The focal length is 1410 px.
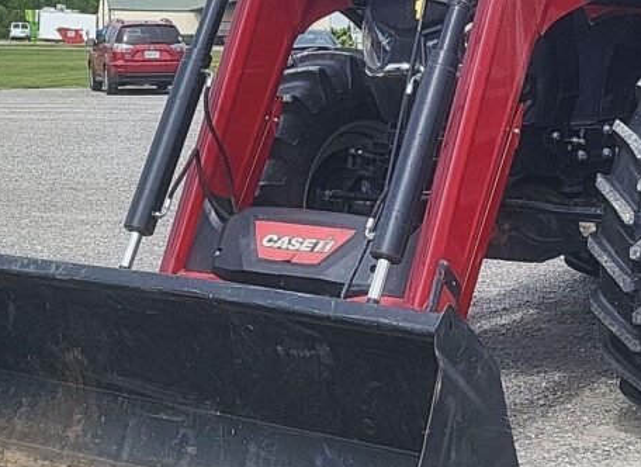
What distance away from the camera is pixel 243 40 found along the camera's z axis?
206 inches

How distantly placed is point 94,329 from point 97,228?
5756mm

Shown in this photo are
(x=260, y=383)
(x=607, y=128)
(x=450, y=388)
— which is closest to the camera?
(x=450, y=388)

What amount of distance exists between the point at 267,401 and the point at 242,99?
4.99ft

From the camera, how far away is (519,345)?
21.4ft

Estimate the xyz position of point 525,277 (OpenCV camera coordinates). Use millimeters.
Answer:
(1207, 260, 8325)

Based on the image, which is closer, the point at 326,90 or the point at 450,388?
the point at 450,388

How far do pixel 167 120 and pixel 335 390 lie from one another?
1331mm

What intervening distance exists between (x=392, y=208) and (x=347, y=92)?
1969 mm

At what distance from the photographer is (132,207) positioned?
4.88 m

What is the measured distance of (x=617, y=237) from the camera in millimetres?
4644

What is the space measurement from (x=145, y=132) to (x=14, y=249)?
9.96 m

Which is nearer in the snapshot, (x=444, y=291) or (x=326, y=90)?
(x=444, y=291)

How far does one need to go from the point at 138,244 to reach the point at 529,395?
5.88 feet

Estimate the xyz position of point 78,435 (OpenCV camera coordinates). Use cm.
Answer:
(-76, 63, 449)

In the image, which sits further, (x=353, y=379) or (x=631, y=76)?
(x=631, y=76)

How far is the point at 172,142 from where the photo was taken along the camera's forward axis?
481 cm

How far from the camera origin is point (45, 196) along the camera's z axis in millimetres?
12019

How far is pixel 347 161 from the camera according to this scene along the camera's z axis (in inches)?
239

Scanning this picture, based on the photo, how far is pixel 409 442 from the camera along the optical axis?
3.89 m

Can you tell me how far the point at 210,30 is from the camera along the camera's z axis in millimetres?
4763

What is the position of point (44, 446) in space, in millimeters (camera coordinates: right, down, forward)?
(-871, 670, 4518)

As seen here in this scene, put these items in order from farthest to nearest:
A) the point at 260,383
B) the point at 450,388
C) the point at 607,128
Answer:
the point at 607,128
the point at 260,383
the point at 450,388
